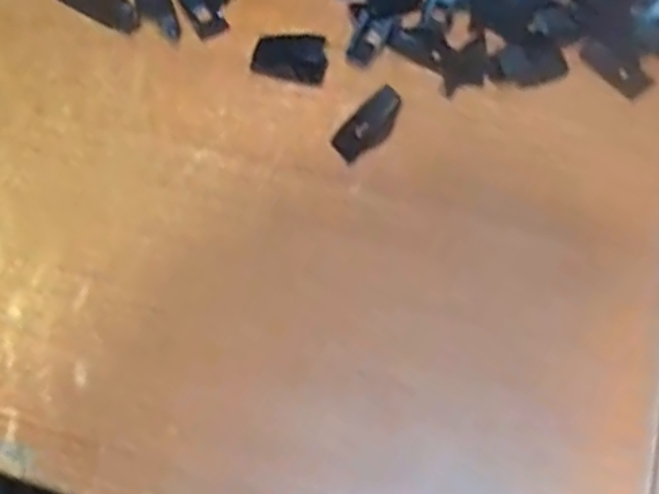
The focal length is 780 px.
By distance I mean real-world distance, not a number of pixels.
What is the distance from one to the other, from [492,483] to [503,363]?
52 mm

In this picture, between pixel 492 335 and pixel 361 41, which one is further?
pixel 361 41

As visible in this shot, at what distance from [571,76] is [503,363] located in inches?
6.86

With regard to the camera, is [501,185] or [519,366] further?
[501,185]

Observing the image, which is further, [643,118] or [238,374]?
[643,118]

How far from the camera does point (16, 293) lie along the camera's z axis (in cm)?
37.9

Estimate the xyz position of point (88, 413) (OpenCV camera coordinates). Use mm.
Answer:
(-108, 75, 349)

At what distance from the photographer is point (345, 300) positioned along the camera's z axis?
0.365 m

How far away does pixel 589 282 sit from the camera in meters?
0.365

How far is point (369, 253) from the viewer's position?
378 mm

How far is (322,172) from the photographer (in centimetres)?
40.6

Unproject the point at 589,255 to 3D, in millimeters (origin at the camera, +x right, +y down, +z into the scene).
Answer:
(122, 4, 372)

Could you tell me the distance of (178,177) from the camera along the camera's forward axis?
1.333 feet

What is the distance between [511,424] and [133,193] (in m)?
0.216

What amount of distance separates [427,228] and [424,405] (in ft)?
0.293

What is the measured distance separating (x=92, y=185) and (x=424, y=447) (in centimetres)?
21.3

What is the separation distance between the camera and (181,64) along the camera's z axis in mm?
444

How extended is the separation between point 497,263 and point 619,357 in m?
0.067

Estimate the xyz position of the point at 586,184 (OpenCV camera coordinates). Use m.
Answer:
(0.128, -0.031, 0.395)

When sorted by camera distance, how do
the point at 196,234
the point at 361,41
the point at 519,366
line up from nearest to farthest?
the point at 519,366 < the point at 196,234 < the point at 361,41

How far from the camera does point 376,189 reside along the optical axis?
1.311 feet

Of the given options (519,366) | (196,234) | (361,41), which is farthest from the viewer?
(361,41)

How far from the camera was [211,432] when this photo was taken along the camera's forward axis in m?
0.341
